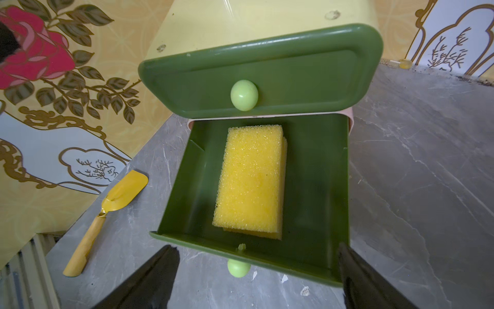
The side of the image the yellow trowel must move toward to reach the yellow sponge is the right.
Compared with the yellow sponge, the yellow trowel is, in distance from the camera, farther.
